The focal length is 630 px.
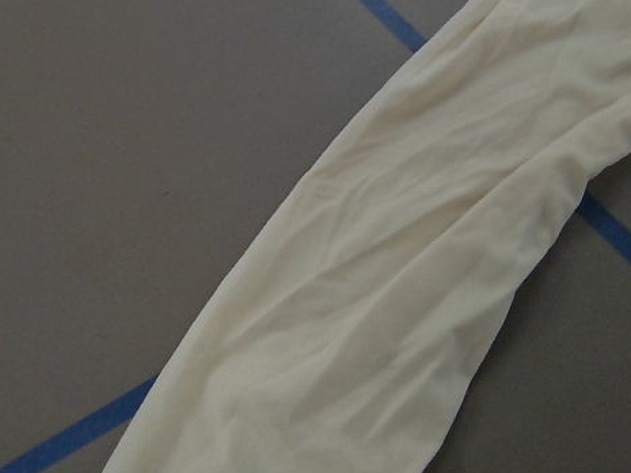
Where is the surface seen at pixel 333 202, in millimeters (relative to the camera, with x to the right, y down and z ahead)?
(7, -14, 269)

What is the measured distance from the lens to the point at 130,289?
0.264 meters

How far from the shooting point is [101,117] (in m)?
0.311

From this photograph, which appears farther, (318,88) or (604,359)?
(318,88)

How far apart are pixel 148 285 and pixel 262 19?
157 millimetres

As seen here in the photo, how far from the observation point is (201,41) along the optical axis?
328 mm

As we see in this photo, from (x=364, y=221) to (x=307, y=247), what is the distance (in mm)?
26

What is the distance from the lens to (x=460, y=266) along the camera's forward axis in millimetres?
239

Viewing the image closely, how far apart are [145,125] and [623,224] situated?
0.216m

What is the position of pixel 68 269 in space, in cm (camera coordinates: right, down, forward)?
(-10.8, 1.4, 27.2)

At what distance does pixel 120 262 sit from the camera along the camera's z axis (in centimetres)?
27.0

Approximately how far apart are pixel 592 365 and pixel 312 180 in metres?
0.129

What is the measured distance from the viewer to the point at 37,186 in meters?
0.295

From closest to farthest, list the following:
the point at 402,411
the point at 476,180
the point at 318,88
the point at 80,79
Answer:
the point at 402,411
the point at 476,180
the point at 318,88
the point at 80,79

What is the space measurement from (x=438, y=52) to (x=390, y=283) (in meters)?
0.125

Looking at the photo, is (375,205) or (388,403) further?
(375,205)

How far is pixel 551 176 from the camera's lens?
0.249 m

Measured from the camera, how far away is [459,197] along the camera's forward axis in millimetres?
264

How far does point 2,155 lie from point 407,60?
0.205m

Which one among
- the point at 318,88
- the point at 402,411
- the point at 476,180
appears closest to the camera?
the point at 402,411

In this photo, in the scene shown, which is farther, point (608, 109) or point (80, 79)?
point (80, 79)

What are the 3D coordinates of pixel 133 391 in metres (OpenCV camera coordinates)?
(-0.071, 0.060, 0.244)

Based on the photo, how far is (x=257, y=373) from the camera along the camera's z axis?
9.35 inches
